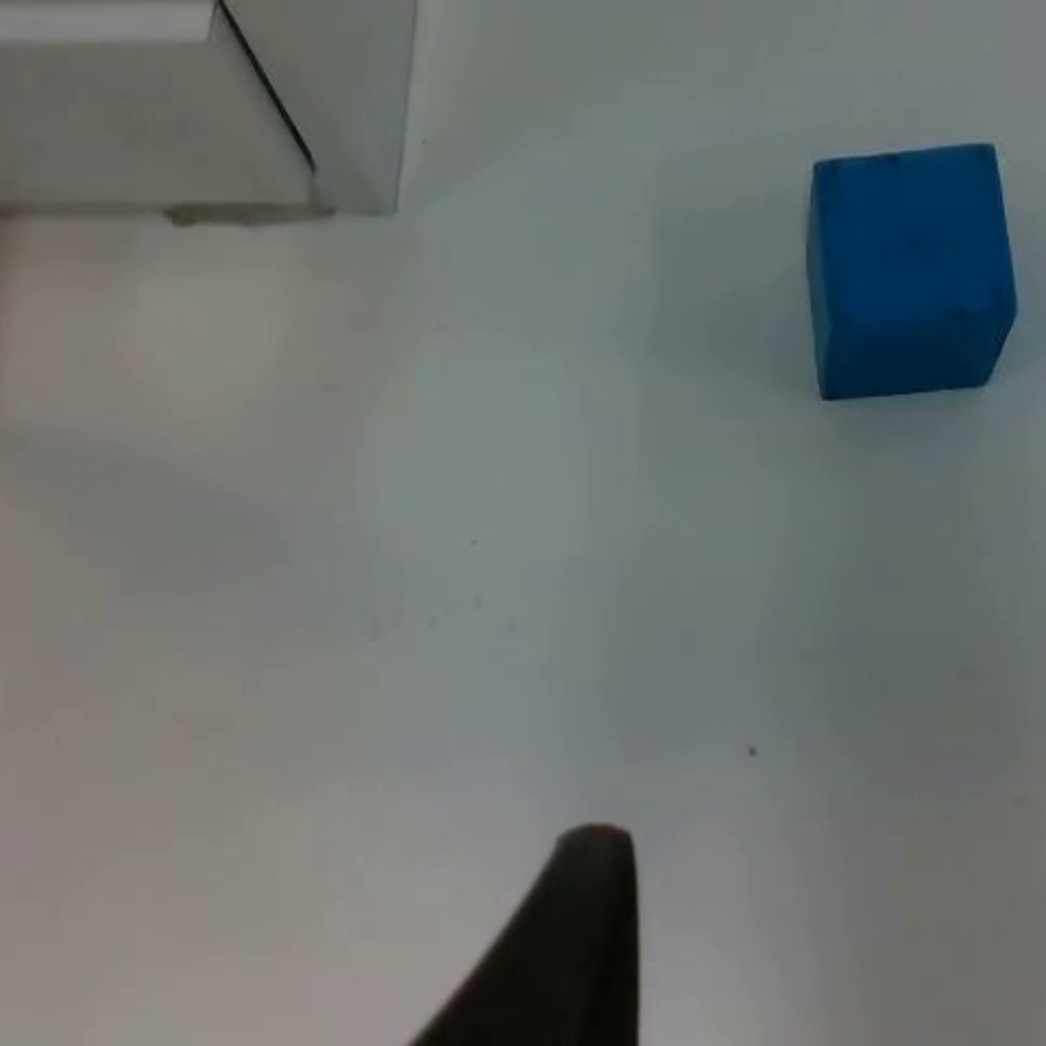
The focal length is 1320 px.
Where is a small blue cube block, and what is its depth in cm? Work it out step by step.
Location: (914, 266)
Edge pixels: (900, 154), (922, 393)
Apparent span = sqrt((922 - 900)**2 + (393 - 154)**2) = 240 px
Physical span ~ 6.7 cm
Distance = focal length * physical span / apparent span = 1320 * 6.7 / 240 = 36.9 cm
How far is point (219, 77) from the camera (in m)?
0.343
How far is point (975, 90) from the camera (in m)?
0.421
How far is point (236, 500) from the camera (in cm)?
39.3
